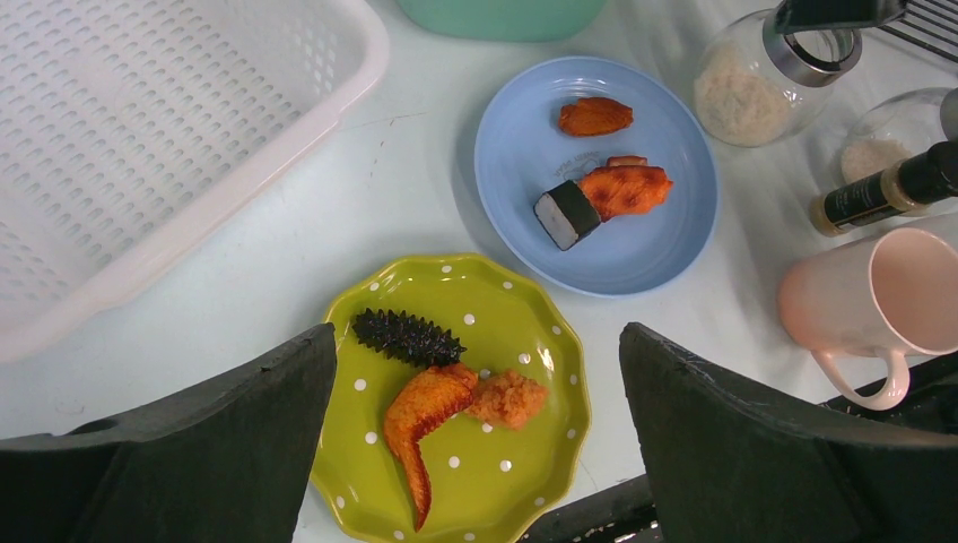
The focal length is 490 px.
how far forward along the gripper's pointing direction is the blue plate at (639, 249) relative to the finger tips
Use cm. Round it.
Moving straight along its axis, the tool tip reaches the level of the blue plate at (639, 249) after 18 cm.
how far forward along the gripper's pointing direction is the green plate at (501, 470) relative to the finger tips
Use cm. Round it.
Moving straight along its axis, the tool tip reaches the level of the green plate at (501, 470) after 3 cm.
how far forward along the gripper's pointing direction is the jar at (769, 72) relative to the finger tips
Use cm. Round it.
Moving straight along its axis, the tool tip reaches the level of the jar at (769, 72) after 26 cm.
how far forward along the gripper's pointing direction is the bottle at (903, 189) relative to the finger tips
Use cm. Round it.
Moving straight along its axis, the tool tip reaches the level of the bottle at (903, 189) after 19 cm.
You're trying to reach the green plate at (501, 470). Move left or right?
The side of the gripper that the green plate at (501, 470) is on is the right.
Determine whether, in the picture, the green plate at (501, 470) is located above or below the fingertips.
In the picture, the green plate at (501, 470) is below the fingertips.
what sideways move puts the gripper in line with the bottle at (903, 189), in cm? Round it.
Taken left-right from the claw, the bottle at (903, 189) is located 31 cm right.
